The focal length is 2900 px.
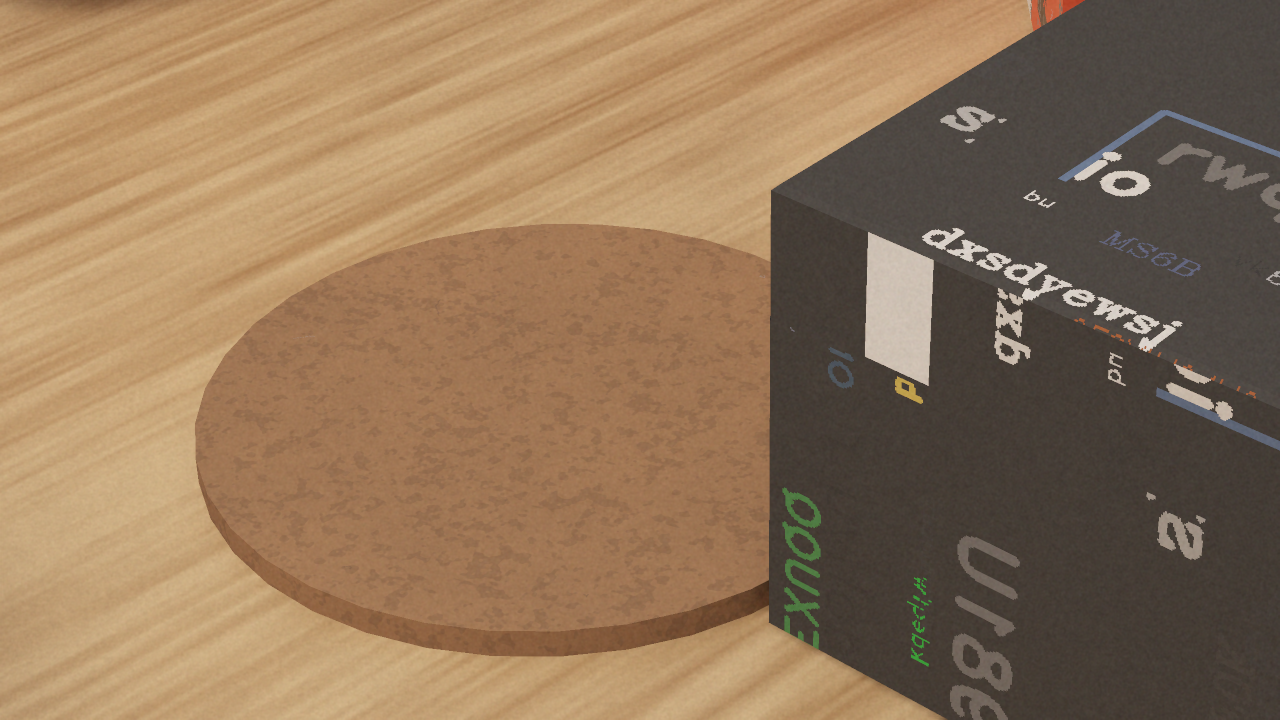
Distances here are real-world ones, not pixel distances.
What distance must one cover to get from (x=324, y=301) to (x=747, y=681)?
10.0 centimetres

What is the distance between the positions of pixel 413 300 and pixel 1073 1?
0.114 m

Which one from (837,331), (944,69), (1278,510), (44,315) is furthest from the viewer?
(944,69)

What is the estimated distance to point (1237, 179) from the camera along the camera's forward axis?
324 mm

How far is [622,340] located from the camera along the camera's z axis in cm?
40.8

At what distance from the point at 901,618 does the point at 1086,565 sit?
0.032 meters

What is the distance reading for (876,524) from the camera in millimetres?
338

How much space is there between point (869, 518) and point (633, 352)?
0.075m

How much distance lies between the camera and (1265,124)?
1.095ft

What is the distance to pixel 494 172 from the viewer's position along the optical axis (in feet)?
1.494

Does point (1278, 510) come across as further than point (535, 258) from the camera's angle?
No

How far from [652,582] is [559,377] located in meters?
0.048

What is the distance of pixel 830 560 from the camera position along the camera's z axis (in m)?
0.347

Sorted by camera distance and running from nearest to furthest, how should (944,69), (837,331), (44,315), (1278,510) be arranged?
(1278,510) < (837,331) < (44,315) < (944,69)

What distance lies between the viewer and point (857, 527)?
34.0cm

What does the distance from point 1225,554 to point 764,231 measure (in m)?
0.149

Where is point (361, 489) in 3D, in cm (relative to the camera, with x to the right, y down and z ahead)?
(-3.7, 1.7, 38.0)

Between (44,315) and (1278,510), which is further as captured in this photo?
(44,315)

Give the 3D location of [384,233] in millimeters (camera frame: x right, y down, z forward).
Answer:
(-39, -19, 441)

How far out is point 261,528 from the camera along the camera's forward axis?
373 mm

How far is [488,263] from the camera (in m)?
0.425

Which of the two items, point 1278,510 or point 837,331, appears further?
point 837,331

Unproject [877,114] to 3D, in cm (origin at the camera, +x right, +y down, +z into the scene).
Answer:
(3.8, -4.0, 46.8)
